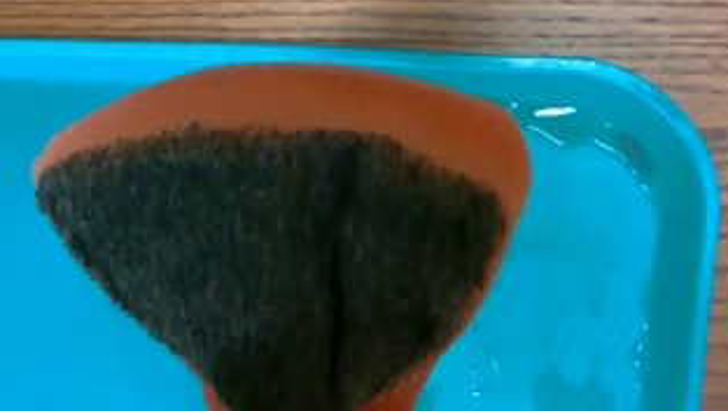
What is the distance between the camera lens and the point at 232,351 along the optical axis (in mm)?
81

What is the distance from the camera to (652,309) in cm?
26.0

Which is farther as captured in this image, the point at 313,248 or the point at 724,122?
the point at 724,122

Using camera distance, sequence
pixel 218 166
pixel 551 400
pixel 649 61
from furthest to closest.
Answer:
pixel 551 400, pixel 649 61, pixel 218 166

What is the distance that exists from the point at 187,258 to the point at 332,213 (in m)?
0.02

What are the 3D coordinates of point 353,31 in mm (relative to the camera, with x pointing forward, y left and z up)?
(258, 4, 60)

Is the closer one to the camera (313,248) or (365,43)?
(313,248)

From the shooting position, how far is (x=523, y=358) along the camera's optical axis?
26.9 cm

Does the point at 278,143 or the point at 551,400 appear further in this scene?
the point at 551,400

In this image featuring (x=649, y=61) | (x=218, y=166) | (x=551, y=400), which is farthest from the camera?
(x=551, y=400)

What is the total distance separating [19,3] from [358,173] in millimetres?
240

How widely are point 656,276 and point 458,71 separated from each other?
93mm

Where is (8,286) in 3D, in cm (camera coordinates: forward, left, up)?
(28.9, 14.1, -3.2)

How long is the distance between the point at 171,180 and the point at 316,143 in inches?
0.63

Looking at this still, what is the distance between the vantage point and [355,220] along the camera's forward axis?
0.264 feet

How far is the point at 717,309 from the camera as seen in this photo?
0.855 feet

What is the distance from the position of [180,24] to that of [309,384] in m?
0.21

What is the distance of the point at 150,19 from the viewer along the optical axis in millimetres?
265

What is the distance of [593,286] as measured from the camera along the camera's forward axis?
26.2 cm

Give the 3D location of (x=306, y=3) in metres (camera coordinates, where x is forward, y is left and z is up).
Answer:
(0.258, 0.020, 0.070)

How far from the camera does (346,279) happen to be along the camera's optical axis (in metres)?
0.08

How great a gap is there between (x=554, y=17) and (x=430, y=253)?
18.6 centimetres

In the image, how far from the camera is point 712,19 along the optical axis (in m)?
0.24
